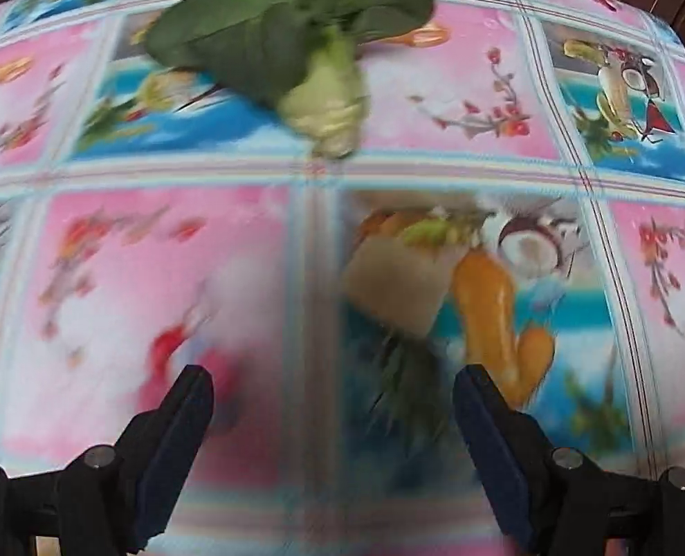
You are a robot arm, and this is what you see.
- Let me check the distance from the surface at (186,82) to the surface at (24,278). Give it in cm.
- The distance is about 13.5 centimetres.
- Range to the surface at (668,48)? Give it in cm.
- About 24.1 centimetres.
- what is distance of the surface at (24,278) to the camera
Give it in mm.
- Around 153 millimetres.
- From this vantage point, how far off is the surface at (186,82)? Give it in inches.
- Approximately 8.1 inches.
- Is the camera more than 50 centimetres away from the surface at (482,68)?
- no
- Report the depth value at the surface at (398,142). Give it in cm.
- The depth is 19.5 centimetres.
